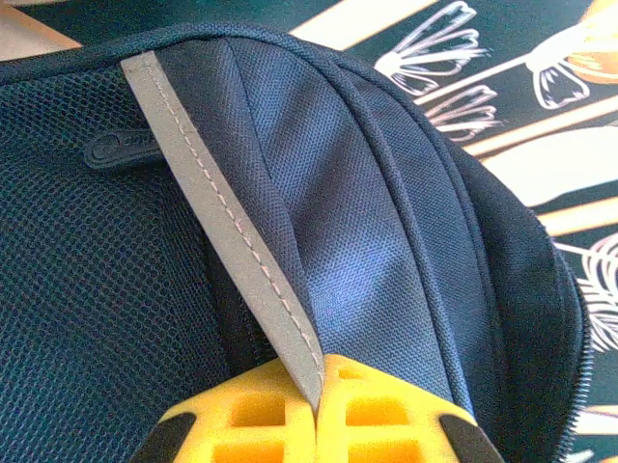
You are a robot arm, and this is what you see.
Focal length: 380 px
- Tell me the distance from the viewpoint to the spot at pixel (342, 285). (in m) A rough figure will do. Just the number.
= 0.11
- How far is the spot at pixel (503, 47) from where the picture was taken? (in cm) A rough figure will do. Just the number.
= 34
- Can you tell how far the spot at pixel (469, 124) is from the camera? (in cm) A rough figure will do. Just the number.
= 48
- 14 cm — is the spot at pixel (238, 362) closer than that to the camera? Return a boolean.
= True
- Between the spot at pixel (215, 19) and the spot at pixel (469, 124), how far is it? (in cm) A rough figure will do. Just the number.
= 35
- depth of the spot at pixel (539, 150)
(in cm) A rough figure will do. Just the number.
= 62
